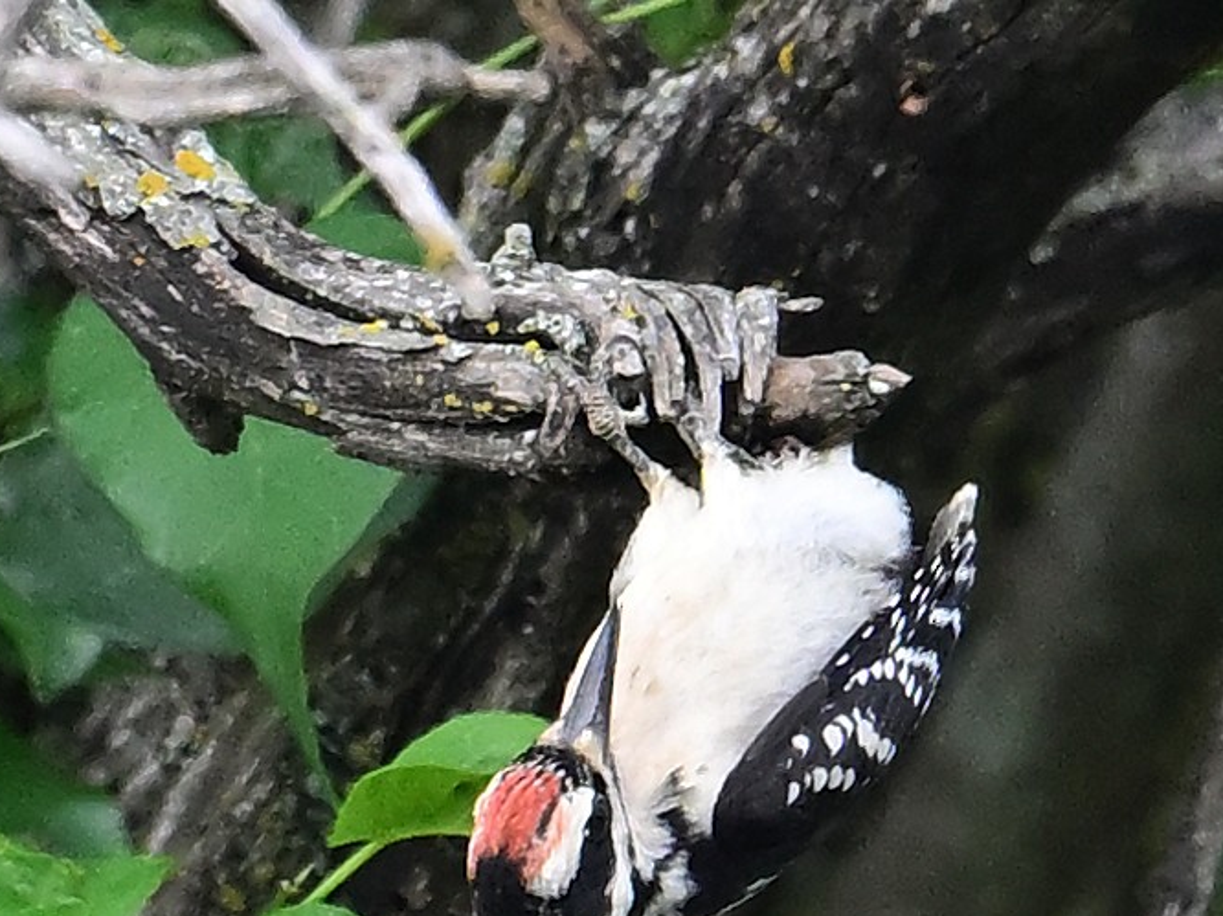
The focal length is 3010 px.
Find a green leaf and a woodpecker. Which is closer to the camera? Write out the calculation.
Green leaf: at (217, 500), depth ≈ 53.5 cm
Woodpecker: at (720, 698), depth ≈ 69.0 cm
Comparison: 53.5 < 69.0
Closer: green leaf
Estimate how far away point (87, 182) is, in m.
0.509
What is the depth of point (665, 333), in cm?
53.1
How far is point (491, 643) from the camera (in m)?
0.655
